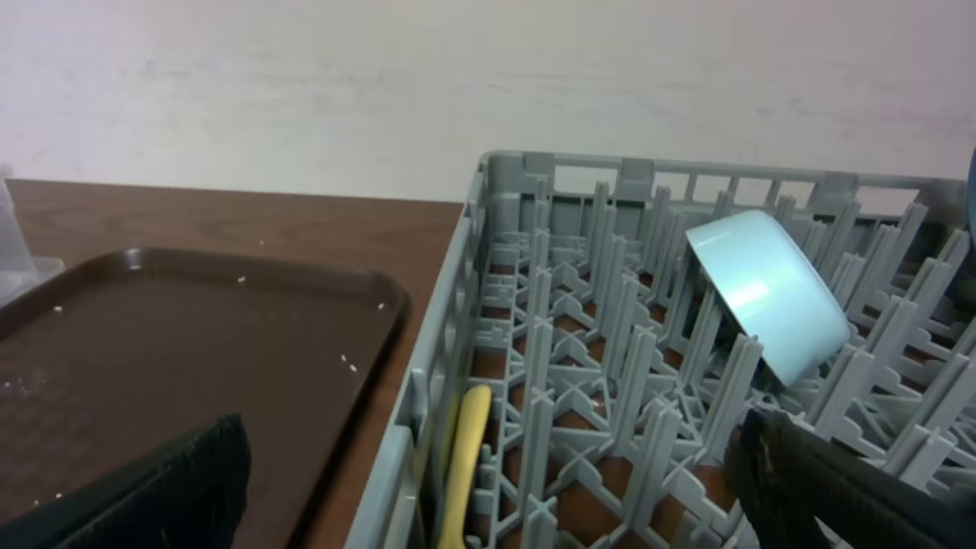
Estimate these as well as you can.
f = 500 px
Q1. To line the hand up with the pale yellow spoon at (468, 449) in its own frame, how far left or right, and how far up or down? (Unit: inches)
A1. Go 0.3 inches to the left and 4.9 inches down.

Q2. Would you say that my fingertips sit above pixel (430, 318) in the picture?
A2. No.

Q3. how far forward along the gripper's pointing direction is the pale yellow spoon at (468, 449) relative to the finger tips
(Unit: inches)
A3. 5.1 inches or so.

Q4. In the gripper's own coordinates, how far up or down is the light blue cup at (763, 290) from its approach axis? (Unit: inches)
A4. The up/down move of the end effector in its own frame that lines it up with the light blue cup at (763, 290) is 2.1 inches down.

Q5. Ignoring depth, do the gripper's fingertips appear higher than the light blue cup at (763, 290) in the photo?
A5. No.

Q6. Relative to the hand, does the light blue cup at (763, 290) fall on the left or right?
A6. I'm going with right.

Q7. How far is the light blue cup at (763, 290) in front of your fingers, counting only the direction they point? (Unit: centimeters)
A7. Something like 17.9 centimeters.

